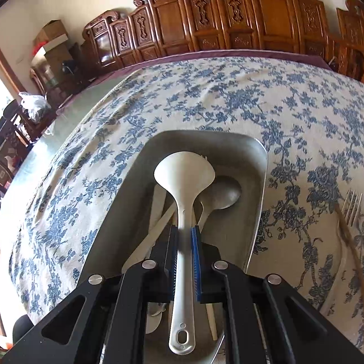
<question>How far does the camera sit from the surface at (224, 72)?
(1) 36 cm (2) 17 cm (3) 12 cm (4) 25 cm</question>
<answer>(1) 36 cm</answer>
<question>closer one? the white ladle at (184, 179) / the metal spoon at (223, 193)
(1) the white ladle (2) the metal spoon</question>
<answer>(1) the white ladle</answer>
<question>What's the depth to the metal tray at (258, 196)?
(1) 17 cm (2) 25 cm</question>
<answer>(1) 17 cm</answer>
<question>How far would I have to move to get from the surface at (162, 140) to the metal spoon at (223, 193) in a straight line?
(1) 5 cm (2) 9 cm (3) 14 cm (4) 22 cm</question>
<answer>(2) 9 cm</answer>
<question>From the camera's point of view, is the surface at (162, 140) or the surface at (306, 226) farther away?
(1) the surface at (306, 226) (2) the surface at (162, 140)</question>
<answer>(2) the surface at (162, 140)</answer>
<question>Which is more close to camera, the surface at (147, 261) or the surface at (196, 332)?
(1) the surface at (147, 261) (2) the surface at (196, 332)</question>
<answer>(1) the surface at (147, 261)</answer>
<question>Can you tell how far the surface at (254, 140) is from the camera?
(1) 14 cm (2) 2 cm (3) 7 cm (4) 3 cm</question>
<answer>(1) 14 cm</answer>
